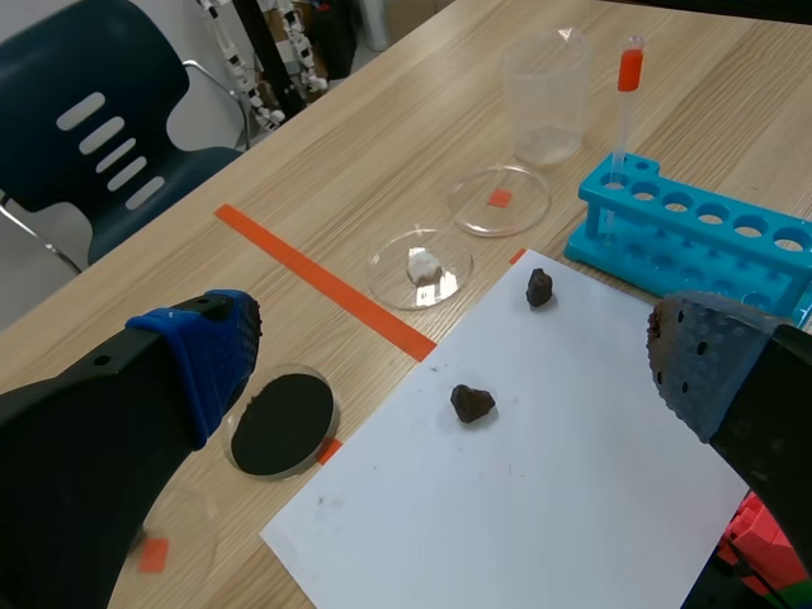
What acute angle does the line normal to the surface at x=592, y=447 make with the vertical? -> ~0°.
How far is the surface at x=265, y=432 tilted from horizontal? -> ~2°.
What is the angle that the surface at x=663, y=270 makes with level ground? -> ~8°.
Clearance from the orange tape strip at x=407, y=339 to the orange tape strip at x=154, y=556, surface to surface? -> ~8 in.
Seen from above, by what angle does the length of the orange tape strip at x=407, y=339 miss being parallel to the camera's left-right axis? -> ~44°.
